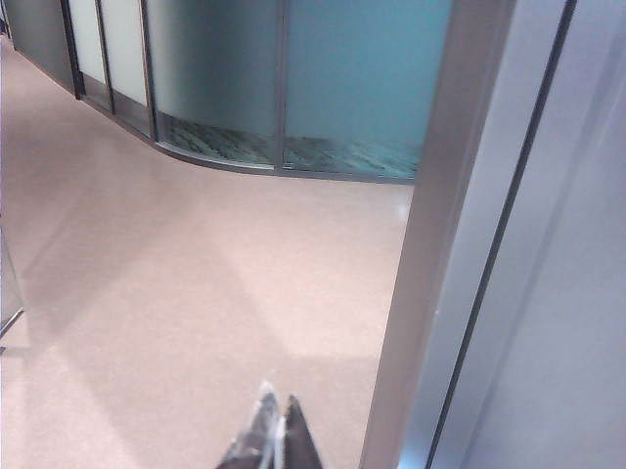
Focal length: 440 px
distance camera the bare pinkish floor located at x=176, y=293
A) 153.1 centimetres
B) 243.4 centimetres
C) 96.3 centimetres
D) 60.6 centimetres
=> A
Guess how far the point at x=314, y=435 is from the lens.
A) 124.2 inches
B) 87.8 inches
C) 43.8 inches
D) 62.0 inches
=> C
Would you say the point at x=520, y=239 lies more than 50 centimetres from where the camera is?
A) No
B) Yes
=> A
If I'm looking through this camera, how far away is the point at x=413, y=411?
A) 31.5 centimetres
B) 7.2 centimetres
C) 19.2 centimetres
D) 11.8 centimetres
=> A
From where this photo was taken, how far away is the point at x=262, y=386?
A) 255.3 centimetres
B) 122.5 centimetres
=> B
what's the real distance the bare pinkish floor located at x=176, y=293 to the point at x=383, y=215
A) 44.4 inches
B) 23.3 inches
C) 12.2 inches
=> A
